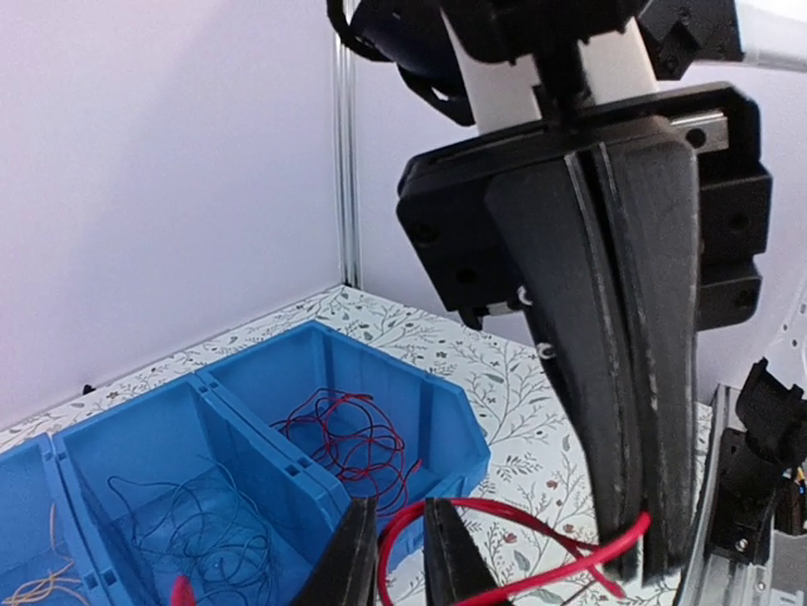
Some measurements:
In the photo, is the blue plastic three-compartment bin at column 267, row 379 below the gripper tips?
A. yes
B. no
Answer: B. no
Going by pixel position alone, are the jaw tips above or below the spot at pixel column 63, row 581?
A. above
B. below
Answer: A. above
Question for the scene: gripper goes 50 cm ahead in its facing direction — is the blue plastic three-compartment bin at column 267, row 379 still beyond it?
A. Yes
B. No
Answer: B. No
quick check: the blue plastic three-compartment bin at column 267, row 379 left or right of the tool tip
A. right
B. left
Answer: B. left
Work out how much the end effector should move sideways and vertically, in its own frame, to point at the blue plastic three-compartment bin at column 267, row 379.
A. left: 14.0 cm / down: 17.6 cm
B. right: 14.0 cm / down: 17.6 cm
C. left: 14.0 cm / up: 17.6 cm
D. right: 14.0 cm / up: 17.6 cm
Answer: A. left: 14.0 cm / down: 17.6 cm
